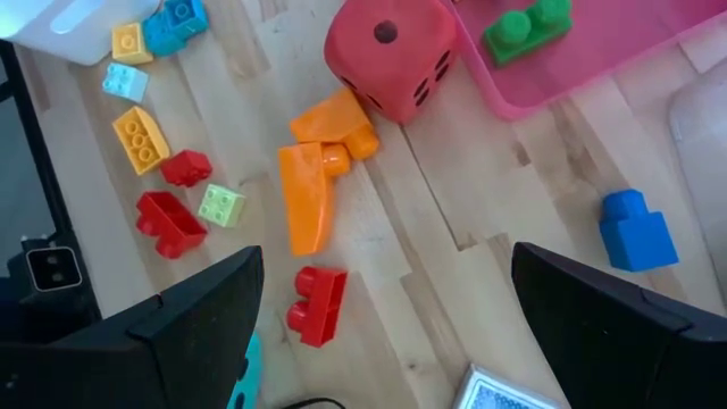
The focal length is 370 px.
Would the green brick located at (x=223, y=202) be narrow enough to fit between fingers spread 50 mm apart? -> yep
In the picture, does the path from the pink tray located at (x=621, y=27) to the green brick located at (x=223, y=202) go down or up? -> down
Going by the photo, to move the green brick located at (x=223, y=202) to where the pink tray located at (x=621, y=27) is, would you go right or left? -> right
